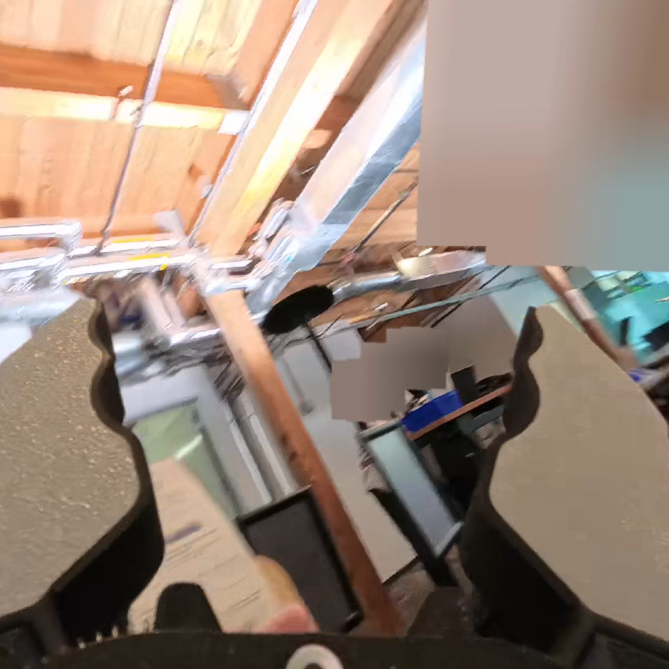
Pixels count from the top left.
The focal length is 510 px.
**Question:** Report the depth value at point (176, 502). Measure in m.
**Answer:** Around 0.67 metres

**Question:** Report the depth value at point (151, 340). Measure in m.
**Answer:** Around 3.85 metres

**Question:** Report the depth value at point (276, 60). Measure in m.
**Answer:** Around 2.59 metres

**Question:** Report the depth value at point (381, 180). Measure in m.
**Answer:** Around 3.23 metres

